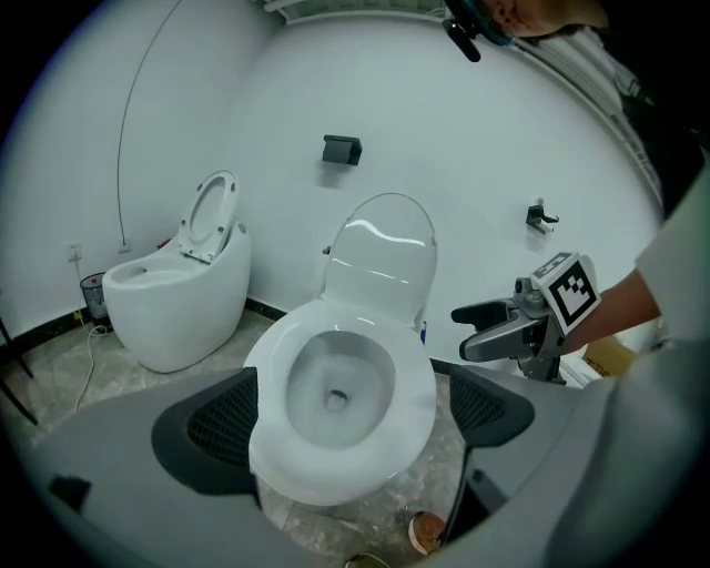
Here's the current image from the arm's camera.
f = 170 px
From the camera's point of view, is point x=496, y=327 or point x=377, y=336 farther away? point x=377, y=336
Which object lies further away from the lens, point x=411, y=281 or point x=328, y=142? point x=328, y=142
depth of point x=446, y=141
(Unit: mm) approximately 649 millimeters
At what distance from the camera does point x=333, y=389 appear in mm? approximately 513 millimeters
How far is point x=215, y=272 from where the picture was taken in mm? approximately 525 millimeters
